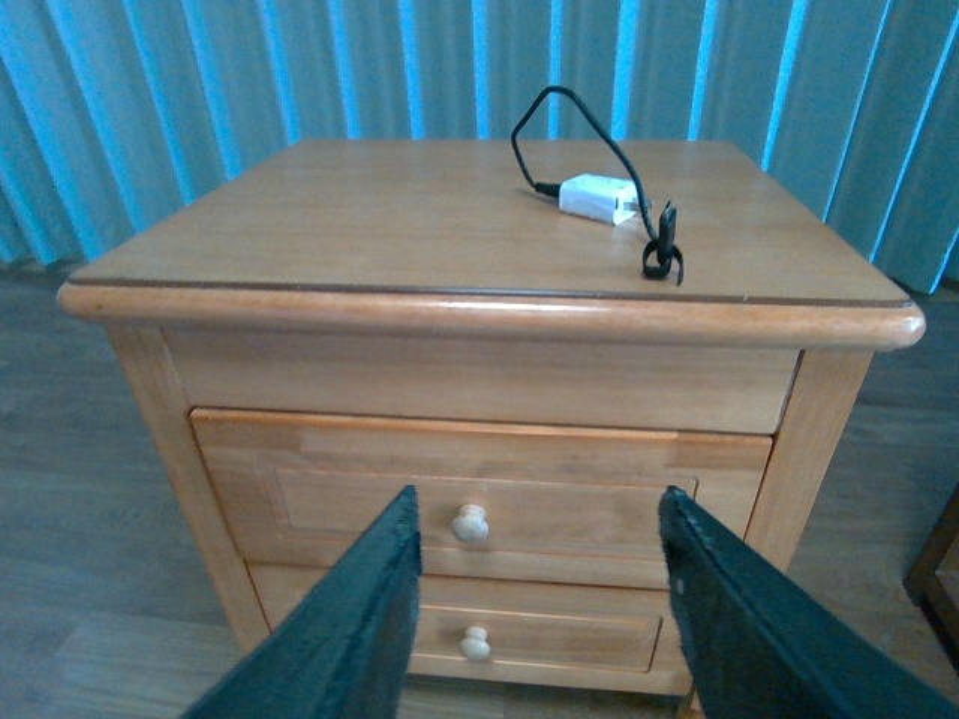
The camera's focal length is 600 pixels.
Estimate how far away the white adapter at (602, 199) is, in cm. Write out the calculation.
True size: about 5.8 cm
Endpoints: (559, 192), (637, 205)
Size in pixels = sqrt((637 - 559)^2 + (205 - 192)^2) = 79 px
Depth = focal length * true size / size in pixels = 600 * 5.8 / 79 = 44.1 cm
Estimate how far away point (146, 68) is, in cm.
133.1
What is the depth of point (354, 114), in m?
1.340
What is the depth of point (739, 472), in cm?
37.5
